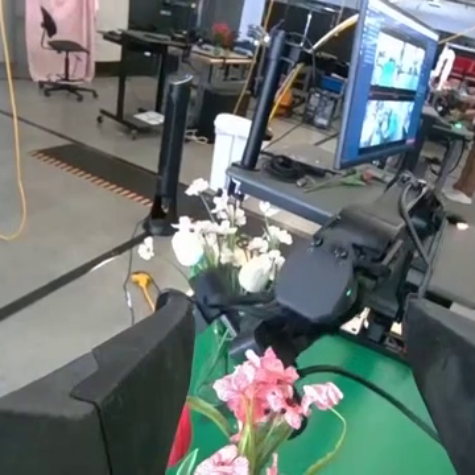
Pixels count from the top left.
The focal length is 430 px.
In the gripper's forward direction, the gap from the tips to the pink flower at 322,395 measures 12.6 cm.
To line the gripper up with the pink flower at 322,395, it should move 2.7 cm to the right and 13.0 cm down.
